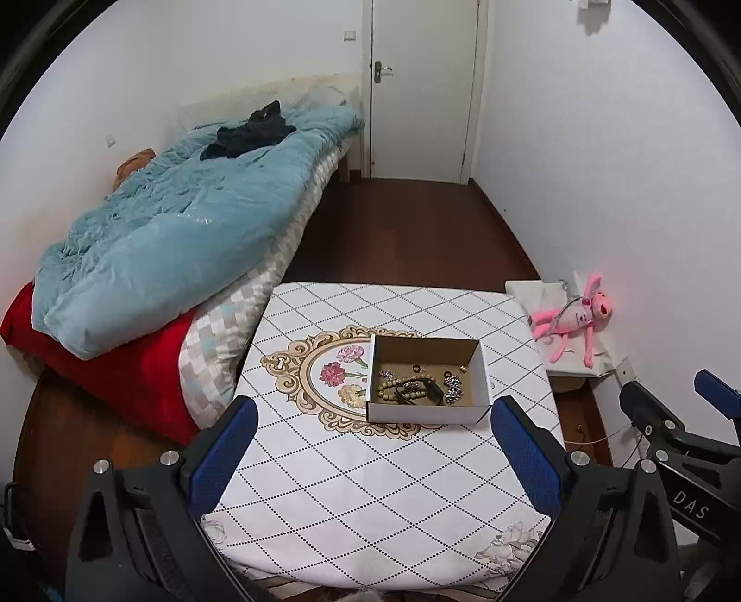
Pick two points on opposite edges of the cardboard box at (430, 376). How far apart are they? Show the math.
Real size ~ 13.9 cm
Opposite edges: (428, 424), (432, 337)
Size in the image = sqrt((432 - 428)**2 + (424 - 337)**2) = 87 px
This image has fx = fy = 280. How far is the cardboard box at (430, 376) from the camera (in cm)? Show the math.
Distance = focal length * real size / size in the image = 280 * 13.9 / 87 = 44.7 cm
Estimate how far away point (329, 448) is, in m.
0.389
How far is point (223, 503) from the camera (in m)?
0.309
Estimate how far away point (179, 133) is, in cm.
168.6
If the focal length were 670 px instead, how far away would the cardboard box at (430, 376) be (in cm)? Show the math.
Distance = focal length * real size / size in the image = 670 * 13.9 / 87 = 107.0 cm
